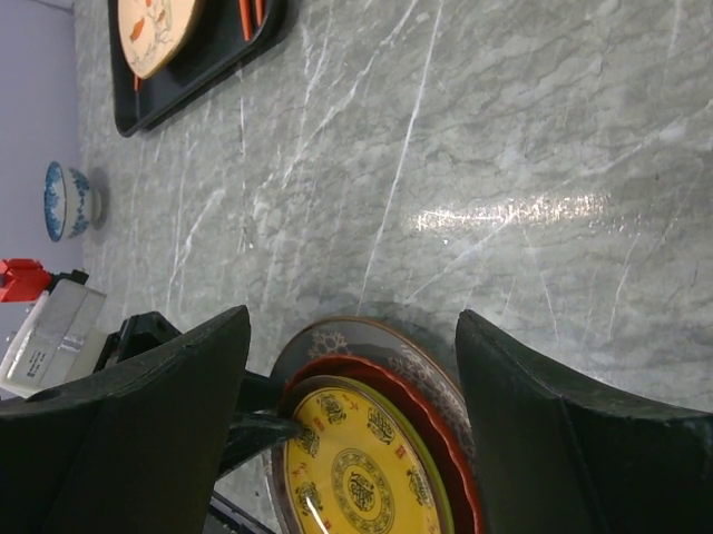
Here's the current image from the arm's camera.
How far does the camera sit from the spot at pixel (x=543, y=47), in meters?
Estimated at 0.215 m.
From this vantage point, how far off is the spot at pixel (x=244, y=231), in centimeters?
The spot at pixel (x=244, y=231) sits about 40.0 cm away.
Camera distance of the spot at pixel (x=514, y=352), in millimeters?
Close to 102 mm.
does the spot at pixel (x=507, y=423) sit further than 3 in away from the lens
Yes
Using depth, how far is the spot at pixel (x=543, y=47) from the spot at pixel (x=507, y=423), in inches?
The distance is about 7.7 in.
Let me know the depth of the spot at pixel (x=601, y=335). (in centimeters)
Its depth is about 20.1 cm.
